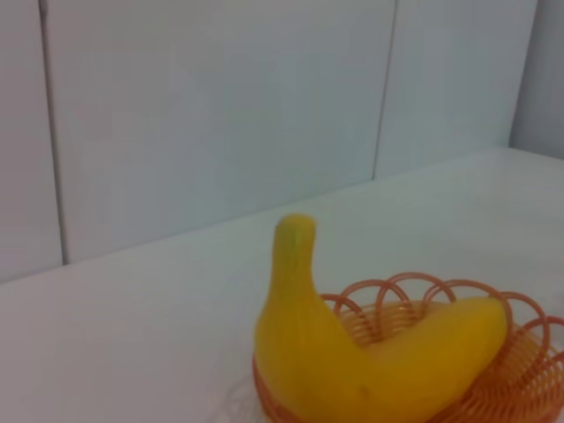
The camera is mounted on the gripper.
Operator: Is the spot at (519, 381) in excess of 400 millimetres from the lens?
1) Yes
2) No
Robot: 2
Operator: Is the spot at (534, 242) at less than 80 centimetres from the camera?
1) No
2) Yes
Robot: 2
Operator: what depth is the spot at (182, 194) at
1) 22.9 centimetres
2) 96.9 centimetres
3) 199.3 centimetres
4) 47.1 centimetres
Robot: 4
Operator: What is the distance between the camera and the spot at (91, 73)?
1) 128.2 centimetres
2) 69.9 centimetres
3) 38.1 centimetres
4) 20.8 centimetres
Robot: 3
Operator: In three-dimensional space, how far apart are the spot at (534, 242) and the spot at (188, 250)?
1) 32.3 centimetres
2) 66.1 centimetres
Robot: 1
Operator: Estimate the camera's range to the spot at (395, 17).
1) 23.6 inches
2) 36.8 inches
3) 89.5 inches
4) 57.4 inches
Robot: 1
